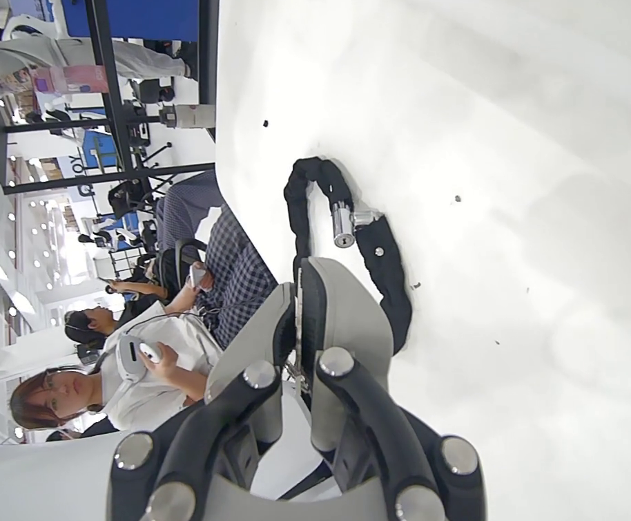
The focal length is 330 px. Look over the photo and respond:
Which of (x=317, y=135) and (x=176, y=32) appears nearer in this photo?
(x=317, y=135)

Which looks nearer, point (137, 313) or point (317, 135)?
point (317, 135)

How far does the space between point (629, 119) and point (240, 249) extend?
90.5 cm

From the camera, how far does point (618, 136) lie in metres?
0.155

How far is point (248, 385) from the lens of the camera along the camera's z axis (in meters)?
0.079

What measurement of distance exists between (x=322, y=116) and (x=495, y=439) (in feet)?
1.083

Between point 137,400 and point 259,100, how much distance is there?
3.026 feet

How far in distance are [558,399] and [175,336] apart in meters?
1.063

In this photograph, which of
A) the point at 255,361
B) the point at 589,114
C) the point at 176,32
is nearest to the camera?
the point at 255,361

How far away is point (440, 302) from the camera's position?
26.9 cm

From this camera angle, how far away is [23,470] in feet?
1.121

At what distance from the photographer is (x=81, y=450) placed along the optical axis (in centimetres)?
39.3

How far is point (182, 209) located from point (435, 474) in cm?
179.7

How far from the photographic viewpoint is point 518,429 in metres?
0.230

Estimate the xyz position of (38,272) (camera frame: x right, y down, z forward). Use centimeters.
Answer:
(-391.4, 16.2, 442.6)

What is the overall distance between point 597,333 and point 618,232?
0.189 feet

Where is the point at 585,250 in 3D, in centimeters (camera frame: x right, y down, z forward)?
(14.7, -0.6, 17.7)

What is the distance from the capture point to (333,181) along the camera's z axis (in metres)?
0.321

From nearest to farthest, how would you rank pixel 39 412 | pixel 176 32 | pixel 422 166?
pixel 422 166, pixel 39 412, pixel 176 32

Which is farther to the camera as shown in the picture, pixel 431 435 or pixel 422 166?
pixel 422 166

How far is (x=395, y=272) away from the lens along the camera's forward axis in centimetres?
28.9

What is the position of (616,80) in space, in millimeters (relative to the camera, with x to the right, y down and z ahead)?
(118, -71, 125)

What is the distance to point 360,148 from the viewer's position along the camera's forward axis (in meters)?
0.306
